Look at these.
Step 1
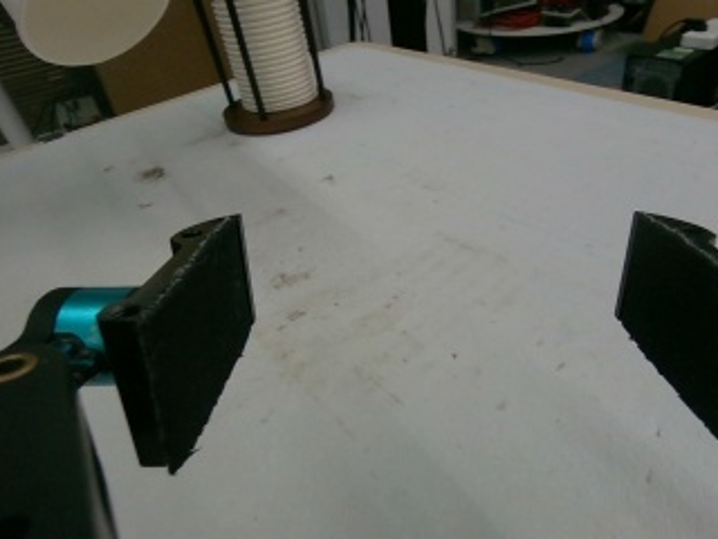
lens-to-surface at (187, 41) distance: 1.34 meters
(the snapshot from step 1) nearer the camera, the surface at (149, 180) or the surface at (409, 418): The surface at (409, 418)
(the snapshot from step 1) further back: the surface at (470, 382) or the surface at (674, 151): The surface at (674, 151)
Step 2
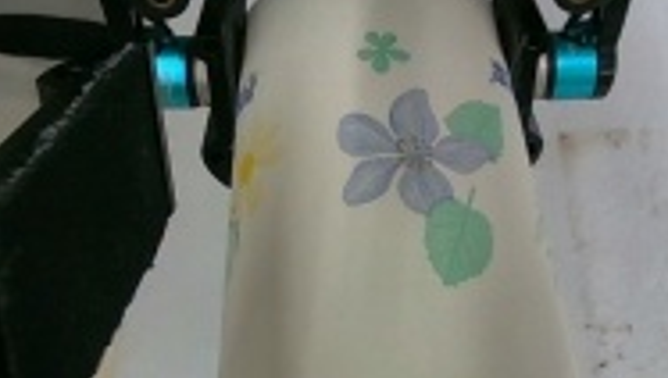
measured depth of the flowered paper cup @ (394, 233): 0.10 meters
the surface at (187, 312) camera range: 0.24 meters
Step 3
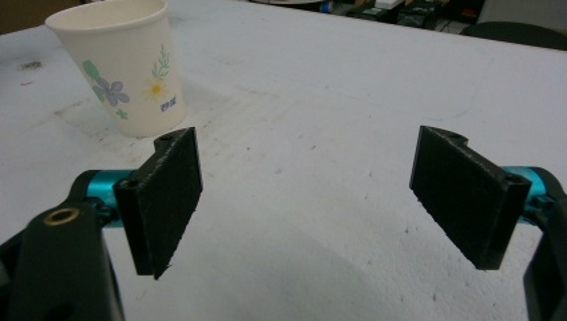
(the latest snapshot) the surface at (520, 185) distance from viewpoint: 0.07 meters
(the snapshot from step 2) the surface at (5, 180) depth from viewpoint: 0.07 meters
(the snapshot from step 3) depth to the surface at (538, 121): 0.21 meters
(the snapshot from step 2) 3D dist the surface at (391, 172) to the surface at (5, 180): 0.06 meters
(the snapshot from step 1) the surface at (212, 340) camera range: 0.09 meters
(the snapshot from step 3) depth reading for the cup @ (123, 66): 0.17 meters
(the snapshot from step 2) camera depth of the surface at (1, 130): 0.40 meters
